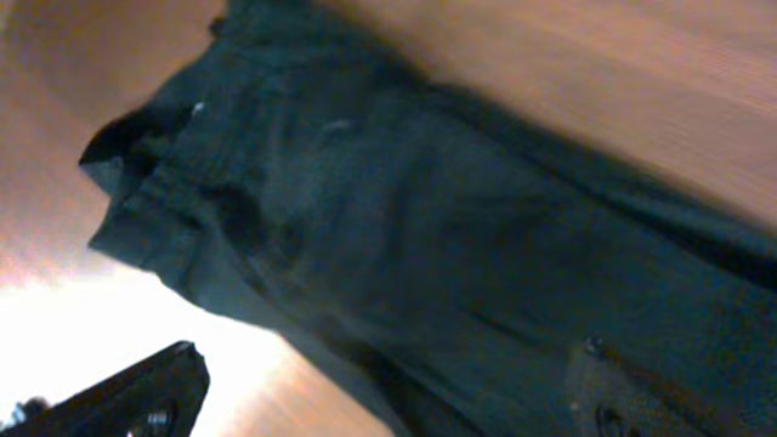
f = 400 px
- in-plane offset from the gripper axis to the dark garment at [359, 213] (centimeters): left: 2, down: 5
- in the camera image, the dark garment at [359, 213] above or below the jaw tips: above
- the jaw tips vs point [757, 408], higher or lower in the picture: higher
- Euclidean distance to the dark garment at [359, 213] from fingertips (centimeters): 20
